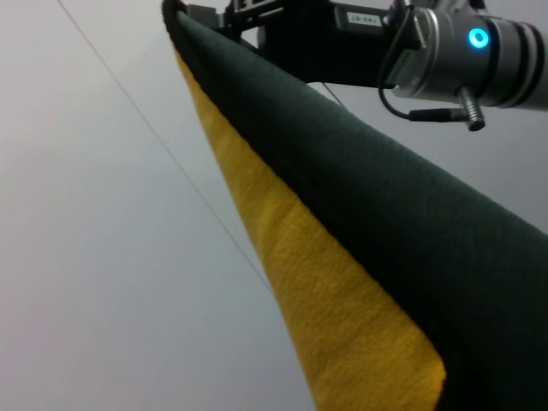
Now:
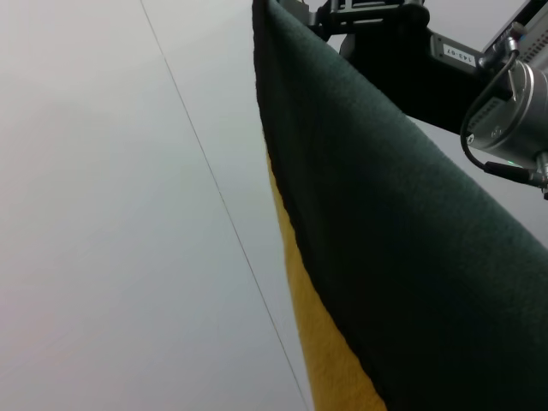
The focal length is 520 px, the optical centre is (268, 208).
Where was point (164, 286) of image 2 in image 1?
[173, 298]
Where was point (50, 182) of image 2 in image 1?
[41, 230]
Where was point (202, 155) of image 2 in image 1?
[178, 165]
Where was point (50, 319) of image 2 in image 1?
[74, 357]
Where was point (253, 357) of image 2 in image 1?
[273, 341]
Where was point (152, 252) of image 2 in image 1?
[154, 269]
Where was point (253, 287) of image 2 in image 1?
[258, 276]
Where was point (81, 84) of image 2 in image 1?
[45, 128]
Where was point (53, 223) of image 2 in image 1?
[53, 267]
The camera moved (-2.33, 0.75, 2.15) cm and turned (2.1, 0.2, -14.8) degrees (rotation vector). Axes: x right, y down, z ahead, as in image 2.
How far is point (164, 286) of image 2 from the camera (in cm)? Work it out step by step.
Match in image 1: (173, 298)
Lens distortion: small
With the camera's turn undone = (173, 298) rotated by (-2.1, -0.2, 14.8) degrees = (148, 290)
Parallax in x = 148 - 164 = -16 px
Pixels from centre = 148 - 268 = -120 px
Depth = (focal length · move right - pixels from centre · move ahead) / parallax = (520 · (-2.33) - (-120) · 2.15) / (-16) = (-1211.6 - (-258)) / (-16) = -953.6 / (-16) = 59.6 cm
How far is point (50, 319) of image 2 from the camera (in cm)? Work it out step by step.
Match in image 1: (74, 357)
Lens distortion: small
With the camera's turn undone = (74, 357) rotated by (-2.1, -0.2, 14.8) degrees = (36, 322)
Parallax in x = 36 - 50 = -14 px
Pixels from centre = 36 - 268 = -232 px
Depth = (focal length · move right - pixels from centre · move ahead) / parallax = (520 · (-2.33) - (-232) · 2.15) / (-14) = (-1211.6 - (-498.8)) / (-14) = -712.8 / (-14) = 50.9 cm
